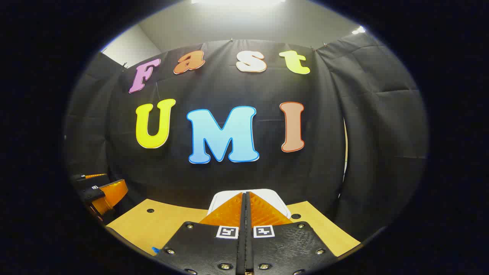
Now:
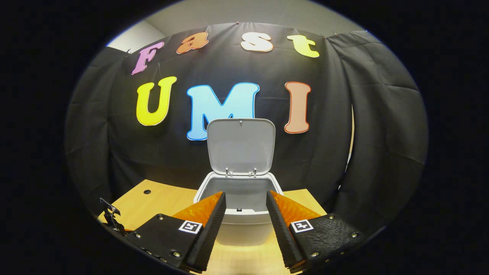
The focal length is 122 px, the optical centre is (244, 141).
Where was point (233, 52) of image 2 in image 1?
[229, 73]
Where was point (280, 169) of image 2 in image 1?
[280, 185]
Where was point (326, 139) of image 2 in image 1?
[321, 153]
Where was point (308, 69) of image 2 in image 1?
[300, 87]
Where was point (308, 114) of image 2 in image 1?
[302, 132]
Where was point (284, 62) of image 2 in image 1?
[277, 81]
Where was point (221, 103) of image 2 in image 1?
[221, 127]
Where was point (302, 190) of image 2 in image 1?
[303, 202]
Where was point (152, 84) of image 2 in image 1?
[150, 105]
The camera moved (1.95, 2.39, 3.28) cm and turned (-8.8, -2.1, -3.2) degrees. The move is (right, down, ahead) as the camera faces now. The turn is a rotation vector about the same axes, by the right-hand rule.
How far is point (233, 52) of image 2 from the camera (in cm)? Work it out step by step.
Match in image 1: (229, 73)
Lens distortion: too large to triangulate
Depth ≈ 49.1 cm
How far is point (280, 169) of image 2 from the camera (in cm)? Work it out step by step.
Match in image 1: (280, 185)
Lens distortion: too large to triangulate
Depth ≈ 62.9 cm
